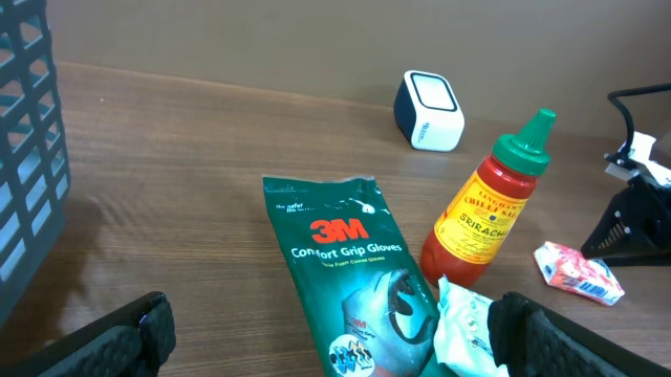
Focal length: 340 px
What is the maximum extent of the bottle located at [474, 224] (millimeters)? 183
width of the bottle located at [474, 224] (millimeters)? 49
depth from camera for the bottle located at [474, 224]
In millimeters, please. 295
